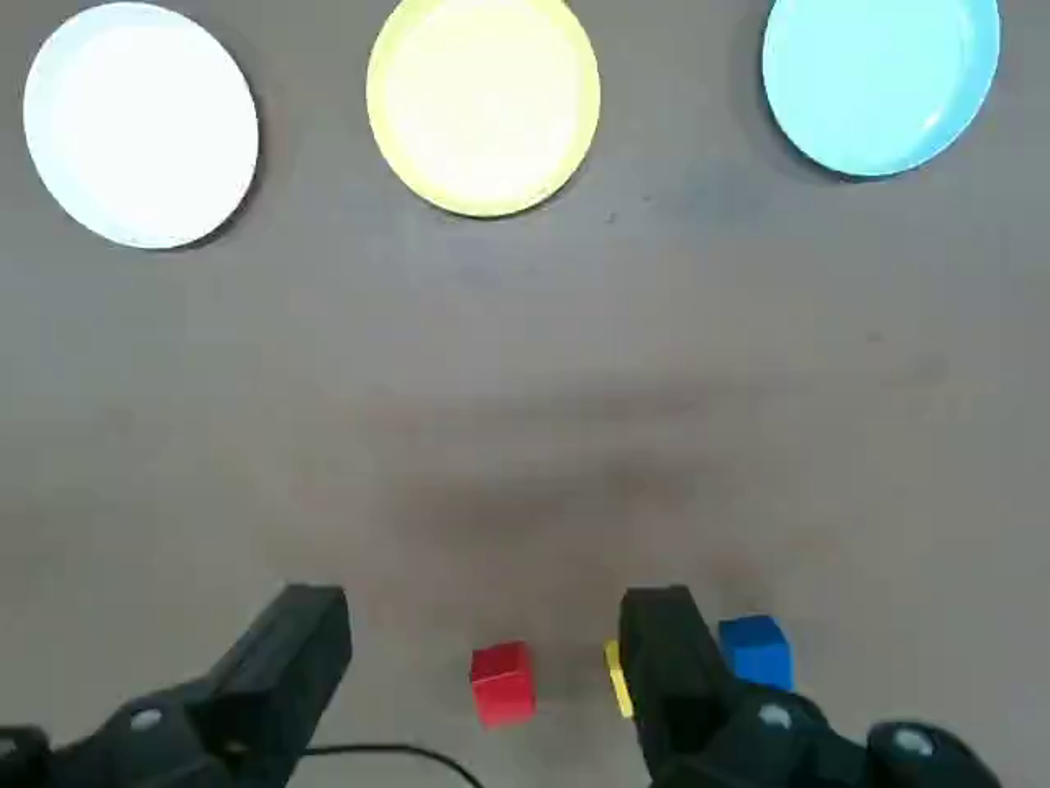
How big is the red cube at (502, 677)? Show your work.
Physical span ≈ 6.9 cm
Edge pixels: (498, 643), (508, 723)
Span in pixels = √((508 − 498)² + (723 − 643)²) = 81 px
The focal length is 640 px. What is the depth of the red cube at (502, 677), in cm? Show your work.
Distance = focal length × physical span ÷ span in pixels = 640 × 6.9 ÷ 81 = 54.5 cm
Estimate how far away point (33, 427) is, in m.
0.56
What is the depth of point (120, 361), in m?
0.55
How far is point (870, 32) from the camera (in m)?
0.51
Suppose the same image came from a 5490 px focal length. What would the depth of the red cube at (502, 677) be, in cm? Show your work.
Distance = focal length × physical span ÷ span in pixels = 5490 × 6.9 ÷ 81 = 467.7 cm
